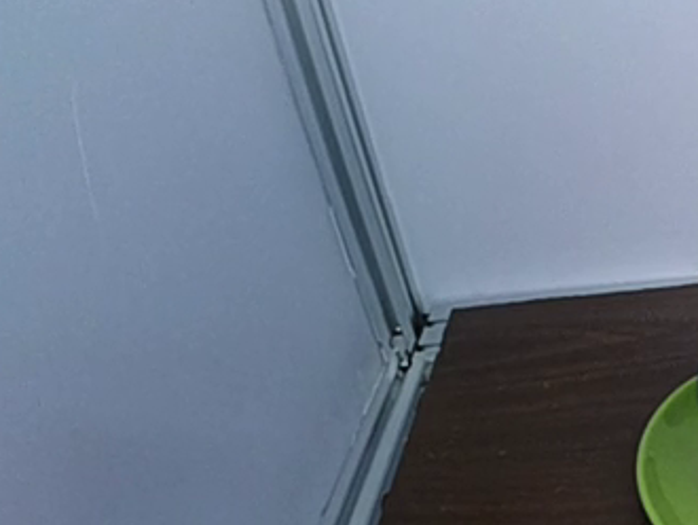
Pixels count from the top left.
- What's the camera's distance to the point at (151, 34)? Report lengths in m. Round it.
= 0.32
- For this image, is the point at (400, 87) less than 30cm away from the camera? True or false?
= False
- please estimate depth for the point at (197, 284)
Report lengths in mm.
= 335
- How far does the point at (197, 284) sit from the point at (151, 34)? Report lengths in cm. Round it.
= 12
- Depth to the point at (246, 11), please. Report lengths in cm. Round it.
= 41
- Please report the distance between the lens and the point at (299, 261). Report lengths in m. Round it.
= 0.43
